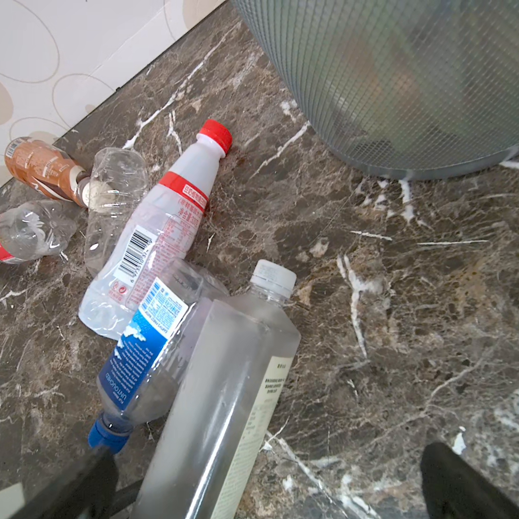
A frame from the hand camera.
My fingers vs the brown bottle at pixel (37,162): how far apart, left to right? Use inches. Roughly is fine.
11 in left
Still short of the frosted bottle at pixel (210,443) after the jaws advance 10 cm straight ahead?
no
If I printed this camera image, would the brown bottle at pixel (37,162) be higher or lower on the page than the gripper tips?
higher
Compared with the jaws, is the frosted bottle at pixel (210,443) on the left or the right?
left
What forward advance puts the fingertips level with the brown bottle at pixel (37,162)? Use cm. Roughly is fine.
34 cm
